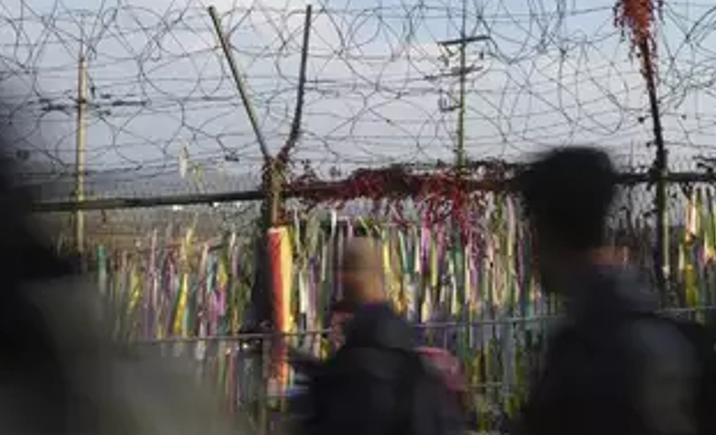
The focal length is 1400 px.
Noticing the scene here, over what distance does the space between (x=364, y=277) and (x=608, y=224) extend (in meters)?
2.48

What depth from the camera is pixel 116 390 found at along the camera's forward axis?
1170 mm

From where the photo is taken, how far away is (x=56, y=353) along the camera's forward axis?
114 centimetres

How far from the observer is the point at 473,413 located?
8.15 m

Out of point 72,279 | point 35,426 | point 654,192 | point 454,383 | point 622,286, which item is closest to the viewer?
point 35,426

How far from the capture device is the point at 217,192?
8.14 metres

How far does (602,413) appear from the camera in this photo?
222 centimetres

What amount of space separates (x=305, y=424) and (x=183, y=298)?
4.53 meters

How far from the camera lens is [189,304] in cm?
899

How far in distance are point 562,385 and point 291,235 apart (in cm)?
636

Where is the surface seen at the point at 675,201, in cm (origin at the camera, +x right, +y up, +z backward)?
(186, 9, -823)

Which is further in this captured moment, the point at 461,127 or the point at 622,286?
the point at 461,127

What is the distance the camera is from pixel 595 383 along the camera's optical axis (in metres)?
2.23

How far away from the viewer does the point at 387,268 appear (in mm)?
8880

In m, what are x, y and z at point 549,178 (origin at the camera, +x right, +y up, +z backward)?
(0.34, 0.07, -2.47)

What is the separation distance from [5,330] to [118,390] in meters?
0.11

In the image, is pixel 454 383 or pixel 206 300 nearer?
pixel 454 383

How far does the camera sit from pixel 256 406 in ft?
25.4

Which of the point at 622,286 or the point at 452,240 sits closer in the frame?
the point at 622,286

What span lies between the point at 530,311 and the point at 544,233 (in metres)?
6.24

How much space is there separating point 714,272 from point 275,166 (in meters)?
2.84

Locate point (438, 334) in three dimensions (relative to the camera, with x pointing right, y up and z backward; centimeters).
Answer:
(49, -72, -856)

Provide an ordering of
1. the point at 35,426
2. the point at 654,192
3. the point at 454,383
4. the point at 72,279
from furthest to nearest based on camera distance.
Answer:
the point at 654,192, the point at 454,383, the point at 72,279, the point at 35,426
